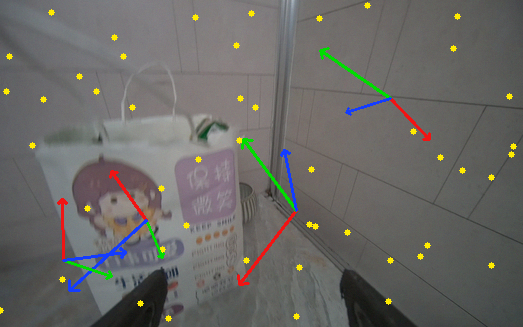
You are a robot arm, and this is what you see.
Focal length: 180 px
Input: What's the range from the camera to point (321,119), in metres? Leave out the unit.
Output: 0.428
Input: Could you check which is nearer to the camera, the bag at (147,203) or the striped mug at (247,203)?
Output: bag
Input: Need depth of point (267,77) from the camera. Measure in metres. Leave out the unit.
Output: 0.486
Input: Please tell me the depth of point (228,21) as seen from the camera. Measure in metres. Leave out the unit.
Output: 0.396
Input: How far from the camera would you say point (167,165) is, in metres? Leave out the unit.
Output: 0.187
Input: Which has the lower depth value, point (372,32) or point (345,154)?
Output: point (372,32)
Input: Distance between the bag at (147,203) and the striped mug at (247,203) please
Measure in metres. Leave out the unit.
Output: 0.265
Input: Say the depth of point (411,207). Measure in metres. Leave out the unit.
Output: 0.302
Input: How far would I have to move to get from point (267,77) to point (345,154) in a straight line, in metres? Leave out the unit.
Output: 0.275
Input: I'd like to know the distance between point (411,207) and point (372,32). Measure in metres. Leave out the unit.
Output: 0.280
